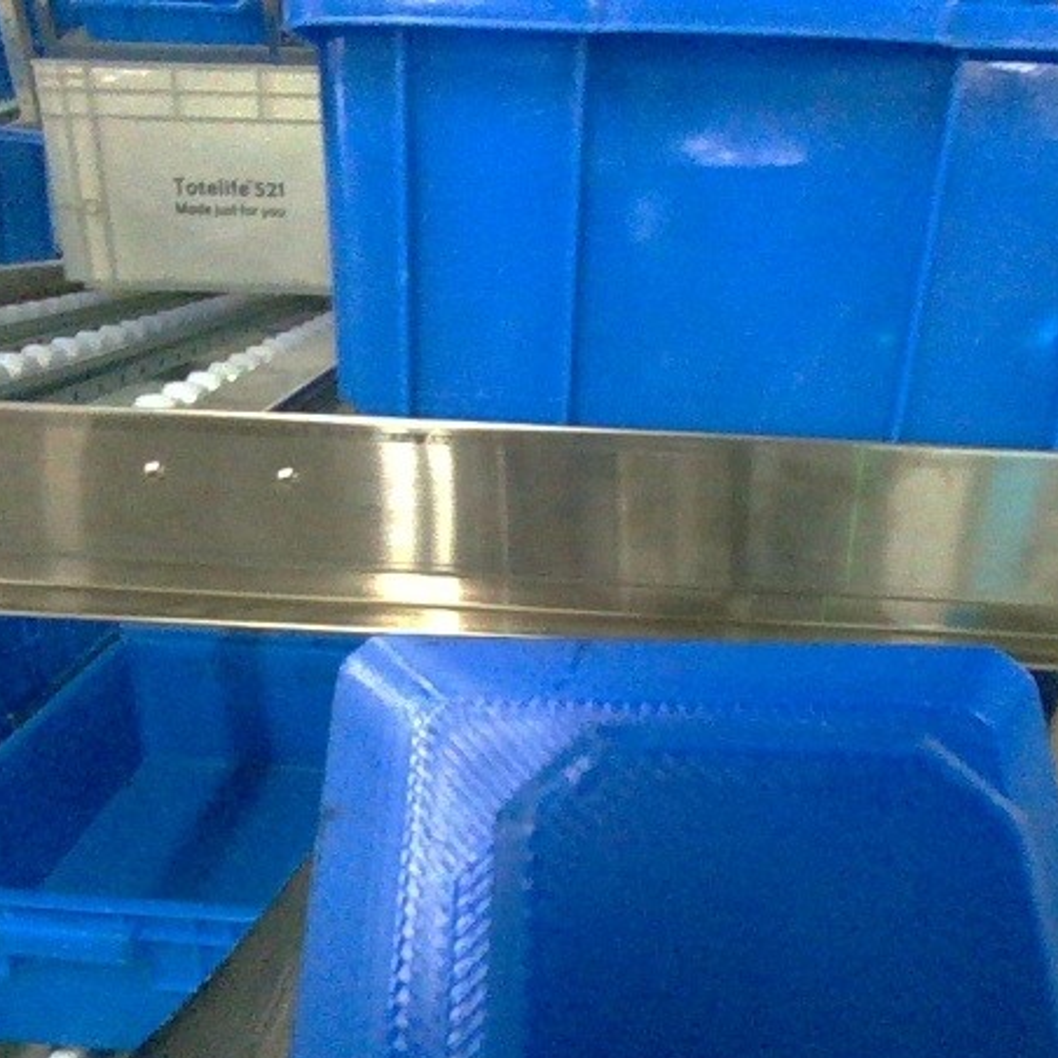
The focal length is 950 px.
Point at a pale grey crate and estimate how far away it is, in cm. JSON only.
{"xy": [183, 174], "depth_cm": 97.7}
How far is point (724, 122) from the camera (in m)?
0.345
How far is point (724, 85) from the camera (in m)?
0.340
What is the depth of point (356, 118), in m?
0.352
